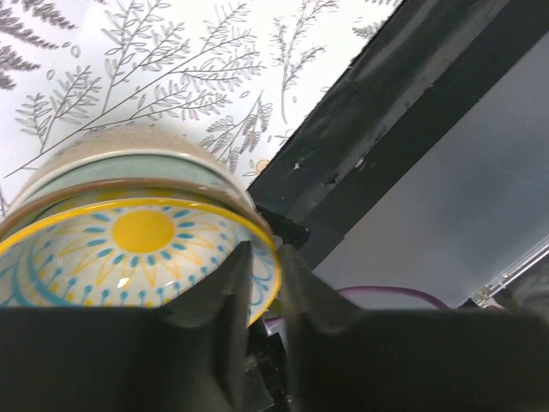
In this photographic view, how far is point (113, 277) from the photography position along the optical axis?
0.178 metres

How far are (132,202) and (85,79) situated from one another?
0.317 ft

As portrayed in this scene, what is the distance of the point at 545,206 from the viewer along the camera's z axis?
0.447 m

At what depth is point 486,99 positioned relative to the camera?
0.276 metres

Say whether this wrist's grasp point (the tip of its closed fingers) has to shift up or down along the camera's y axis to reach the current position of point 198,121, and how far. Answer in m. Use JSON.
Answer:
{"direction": "up", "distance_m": 0.070}

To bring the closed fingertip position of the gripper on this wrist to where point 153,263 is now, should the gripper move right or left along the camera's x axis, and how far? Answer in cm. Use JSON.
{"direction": "left", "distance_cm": 6.2}

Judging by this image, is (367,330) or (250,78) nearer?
(367,330)

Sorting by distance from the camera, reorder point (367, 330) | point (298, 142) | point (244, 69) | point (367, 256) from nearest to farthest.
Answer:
1. point (367, 330)
2. point (244, 69)
3. point (298, 142)
4. point (367, 256)

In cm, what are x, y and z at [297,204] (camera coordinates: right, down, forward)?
(2.4, -0.4, 27.6)

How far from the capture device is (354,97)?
9.01 inches

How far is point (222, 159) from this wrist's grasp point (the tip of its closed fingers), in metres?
0.094

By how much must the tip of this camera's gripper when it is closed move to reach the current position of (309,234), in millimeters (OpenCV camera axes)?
(39, 5, 154)

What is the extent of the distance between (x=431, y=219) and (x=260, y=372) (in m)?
0.257

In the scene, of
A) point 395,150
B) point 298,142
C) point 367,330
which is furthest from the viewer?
point 395,150

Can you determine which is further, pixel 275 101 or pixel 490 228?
pixel 490 228

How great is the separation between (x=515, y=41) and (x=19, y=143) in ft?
1.100

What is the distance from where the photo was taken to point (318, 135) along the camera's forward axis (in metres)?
0.240

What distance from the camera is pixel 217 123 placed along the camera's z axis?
205 millimetres

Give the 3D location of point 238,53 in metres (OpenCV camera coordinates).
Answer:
(-0.016, -0.085, 0.184)

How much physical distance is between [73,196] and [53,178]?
2.5cm

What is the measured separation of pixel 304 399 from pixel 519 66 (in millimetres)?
316

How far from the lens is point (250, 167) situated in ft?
0.770

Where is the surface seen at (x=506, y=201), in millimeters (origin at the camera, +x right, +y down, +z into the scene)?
(287, -9, 399)

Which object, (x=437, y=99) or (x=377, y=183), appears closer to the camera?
(x=437, y=99)

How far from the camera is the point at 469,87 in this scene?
0.852 ft

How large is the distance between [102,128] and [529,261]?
2.202ft

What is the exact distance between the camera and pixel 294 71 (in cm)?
20.2
